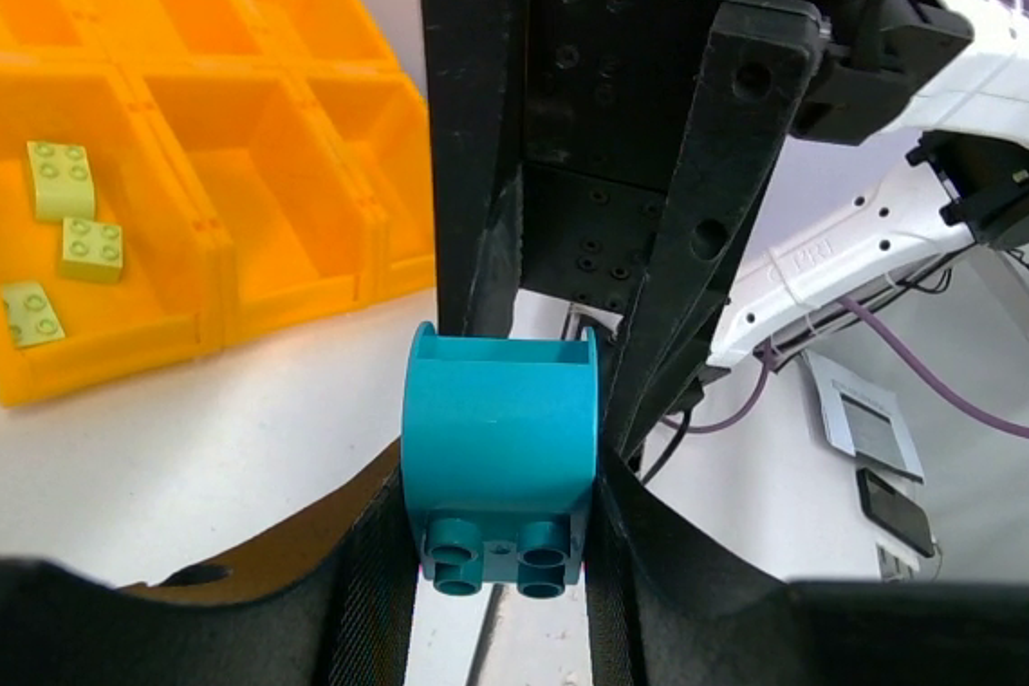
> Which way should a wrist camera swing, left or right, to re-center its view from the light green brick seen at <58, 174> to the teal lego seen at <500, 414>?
Right
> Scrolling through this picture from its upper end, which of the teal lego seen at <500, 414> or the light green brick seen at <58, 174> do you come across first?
The light green brick
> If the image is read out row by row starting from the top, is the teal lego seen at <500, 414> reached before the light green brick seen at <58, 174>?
No
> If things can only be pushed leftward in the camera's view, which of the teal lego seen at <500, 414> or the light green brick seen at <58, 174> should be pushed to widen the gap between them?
The light green brick
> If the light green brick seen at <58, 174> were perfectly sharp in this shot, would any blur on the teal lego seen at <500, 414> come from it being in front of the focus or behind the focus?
In front of the focus
